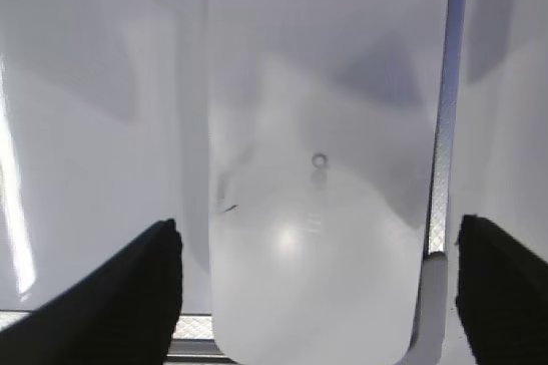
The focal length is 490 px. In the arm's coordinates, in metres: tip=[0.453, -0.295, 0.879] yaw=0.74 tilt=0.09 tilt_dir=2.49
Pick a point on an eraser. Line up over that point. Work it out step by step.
Eraser: at (326, 145)
Where the gripper would land: (318, 219)
Gap right in the picture ≈ 0.003 m
Gap up in the picture ≈ 0.021 m
Picture right, in the arm's axes = (cos(yaw), sin(yaw)) = (cos(0.74), sin(0.74)) = (0.738, 0.674)
Picture up, in the arm's axes = (-sin(yaw), cos(yaw)) = (-0.674, 0.738)
Move = gap right × picture right + gap up × picture up = 0.003 × (0.738, 0.674) + 0.021 × (-0.674, 0.738) = (-0.012, 0.018) m
Goal = tip + move = (0.453, -0.295) + (-0.012, 0.018) = (0.441, -0.277) m
Length of the move = √((-0.012)² + 0.018²) = 0.022 m
Lined up to begin with (within 0.02 m)? 0.022 ≥ 0.02, so no
